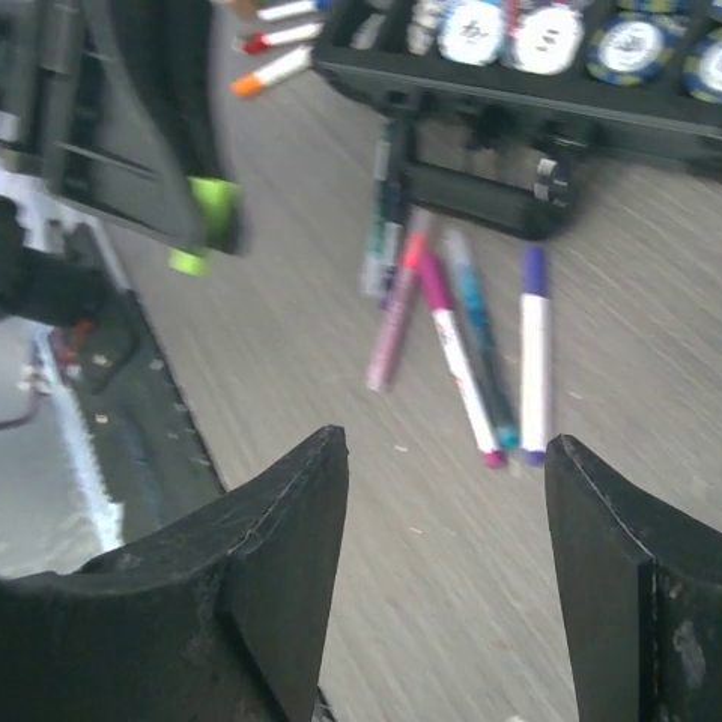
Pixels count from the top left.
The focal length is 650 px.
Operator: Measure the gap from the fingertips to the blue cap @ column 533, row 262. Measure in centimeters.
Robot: Around 23.4 centimeters, I'd say.
